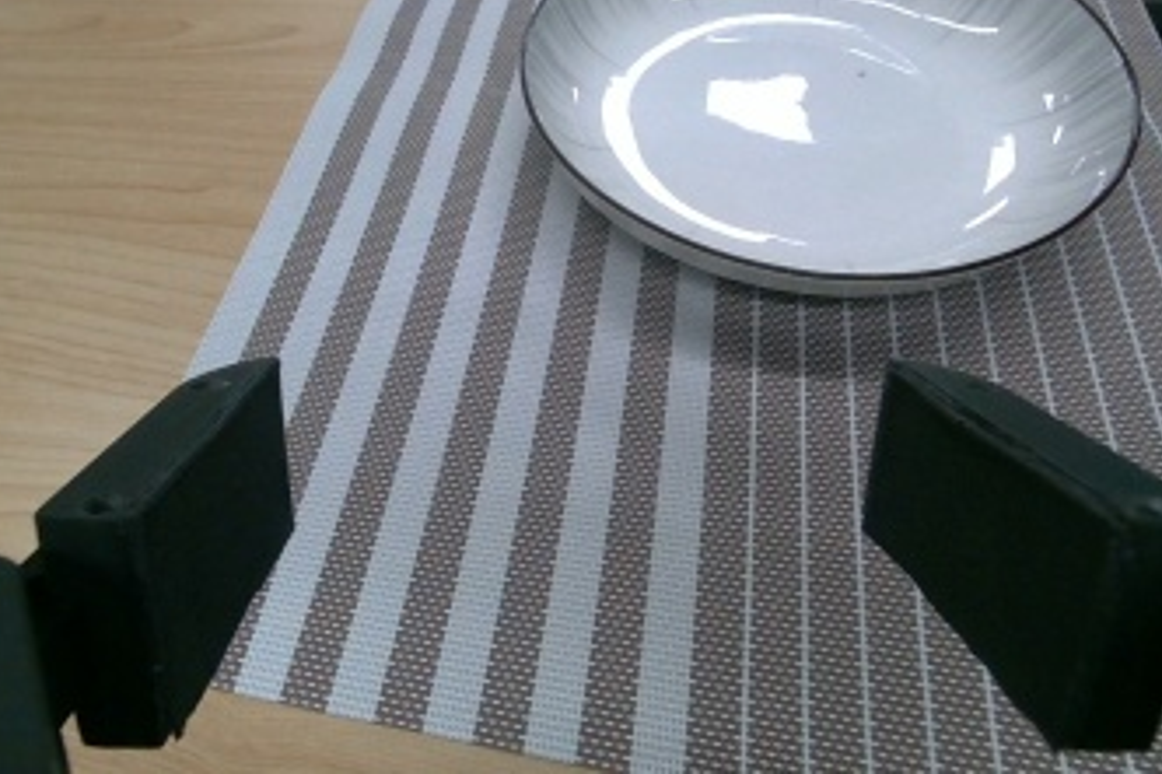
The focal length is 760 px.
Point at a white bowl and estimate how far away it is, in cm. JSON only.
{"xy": [834, 106], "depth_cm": 26.0}
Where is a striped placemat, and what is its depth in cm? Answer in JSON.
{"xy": [582, 586], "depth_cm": 18.3}
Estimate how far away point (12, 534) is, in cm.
20.1
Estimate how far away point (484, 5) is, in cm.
31.6
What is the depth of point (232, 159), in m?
0.275
